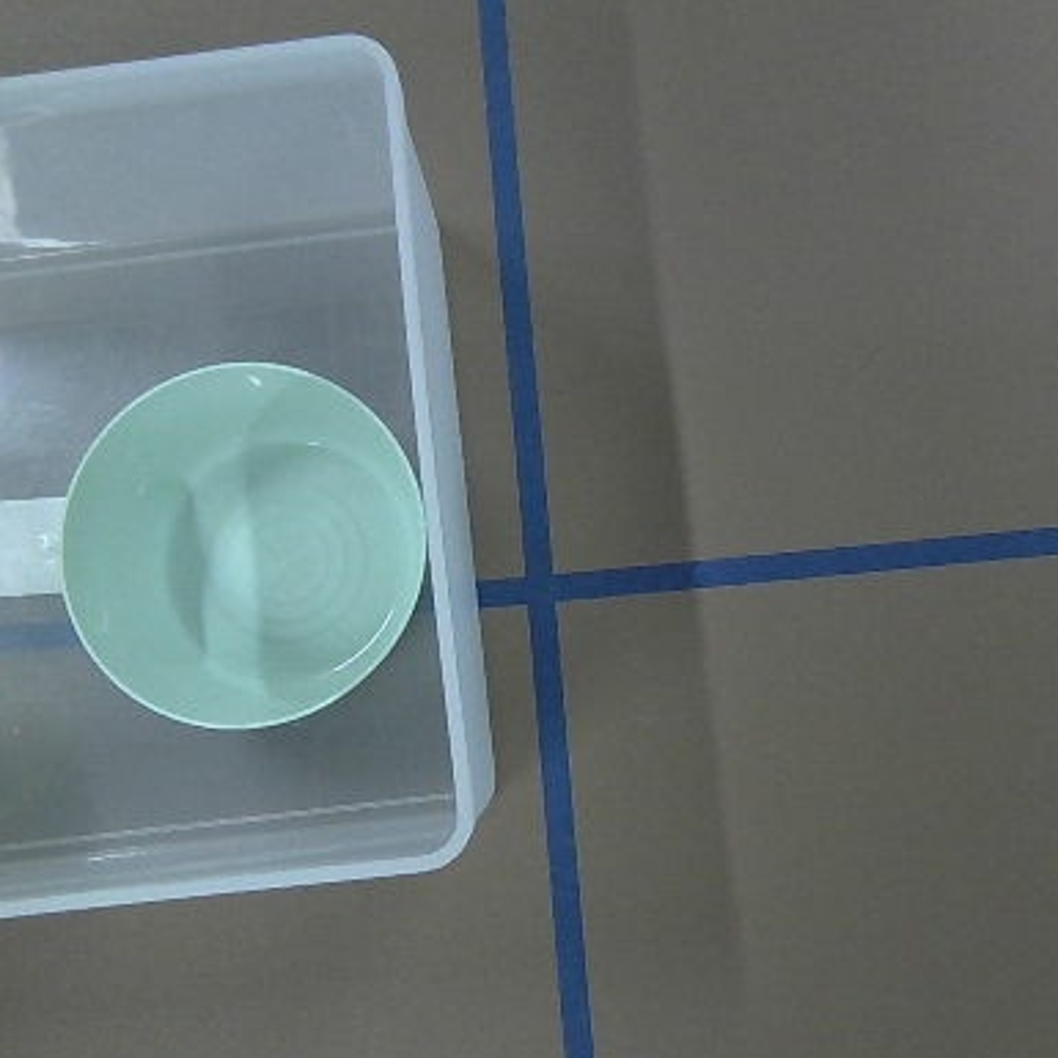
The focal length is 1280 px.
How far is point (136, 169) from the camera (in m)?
0.425
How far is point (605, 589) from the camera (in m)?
0.459
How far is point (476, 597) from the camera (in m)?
0.456
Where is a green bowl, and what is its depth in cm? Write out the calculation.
Location: (245, 515)
Endpoints: (243, 364), (243, 726)
Size in the image = 726 − 364 = 362 px
Actual size ≈ 12.1 cm
Depth = focal length × actual size ÷ size in the image = 1280 × 12.1 ÷ 362 = 42.8 cm
